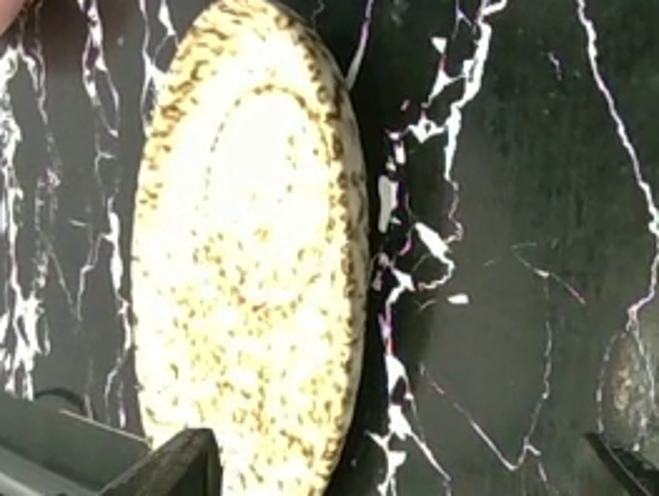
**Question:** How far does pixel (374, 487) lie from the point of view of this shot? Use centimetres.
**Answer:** 26.4cm.

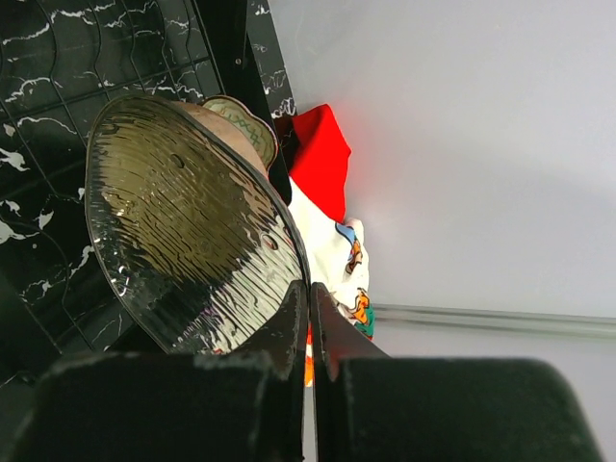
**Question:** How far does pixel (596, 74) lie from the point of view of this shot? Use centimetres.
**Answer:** 43.4cm.

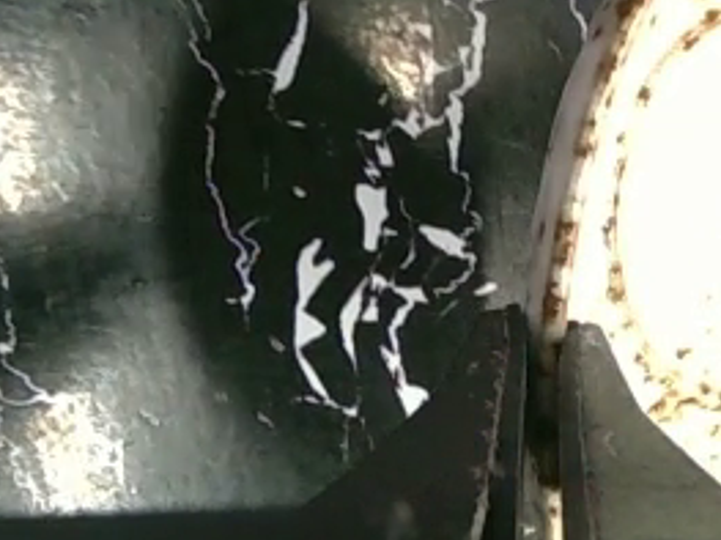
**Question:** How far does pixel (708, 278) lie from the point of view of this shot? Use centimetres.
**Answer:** 15.8cm.

